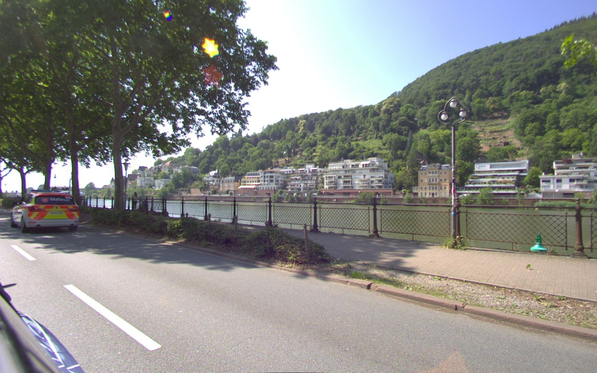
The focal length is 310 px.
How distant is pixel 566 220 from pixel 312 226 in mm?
7378

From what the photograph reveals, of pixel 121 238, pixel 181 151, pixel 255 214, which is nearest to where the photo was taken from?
pixel 121 238

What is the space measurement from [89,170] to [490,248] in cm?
5855

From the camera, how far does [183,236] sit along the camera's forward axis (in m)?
10.4

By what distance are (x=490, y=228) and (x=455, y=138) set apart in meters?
2.45

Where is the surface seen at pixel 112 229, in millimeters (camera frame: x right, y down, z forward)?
(-8112, 1937, 13901)

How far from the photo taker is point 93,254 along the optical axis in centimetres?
793

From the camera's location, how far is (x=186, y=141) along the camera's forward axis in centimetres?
3004

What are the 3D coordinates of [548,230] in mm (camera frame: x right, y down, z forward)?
(6022, 1043, 7323)

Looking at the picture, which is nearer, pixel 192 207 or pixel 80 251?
pixel 80 251

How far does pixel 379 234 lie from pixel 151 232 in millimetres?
8320

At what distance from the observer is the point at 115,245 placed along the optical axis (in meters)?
9.57

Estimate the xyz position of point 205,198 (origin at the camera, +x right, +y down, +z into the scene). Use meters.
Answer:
(-4.77, 0.69, 16.81)

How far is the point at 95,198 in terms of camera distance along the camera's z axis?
1333 inches

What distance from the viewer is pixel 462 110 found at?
26.8 feet

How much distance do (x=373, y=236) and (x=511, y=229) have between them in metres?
3.75

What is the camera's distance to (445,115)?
8410 mm

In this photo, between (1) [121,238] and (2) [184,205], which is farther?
(2) [184,205]

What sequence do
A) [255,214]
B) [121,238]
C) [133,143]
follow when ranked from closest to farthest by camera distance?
[121,238]
[255,214]
[133,143]

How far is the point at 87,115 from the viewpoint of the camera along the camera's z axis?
2857cm

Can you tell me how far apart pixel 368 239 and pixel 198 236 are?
538 centimetres

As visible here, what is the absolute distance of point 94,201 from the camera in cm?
3468

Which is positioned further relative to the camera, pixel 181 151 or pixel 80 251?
pixel 181 151
